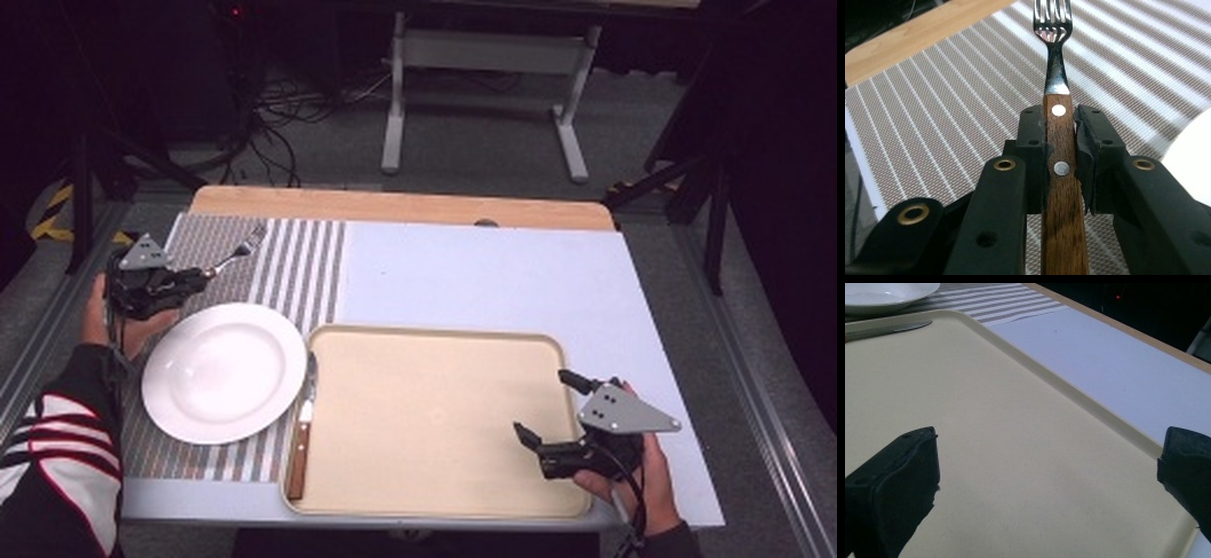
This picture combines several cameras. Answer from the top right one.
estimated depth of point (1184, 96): 16 cm
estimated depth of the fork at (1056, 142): 10 cm
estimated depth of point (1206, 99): 16 cm
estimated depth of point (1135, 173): 7 cm
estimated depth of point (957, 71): 21 cm
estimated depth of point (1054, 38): 14 cm
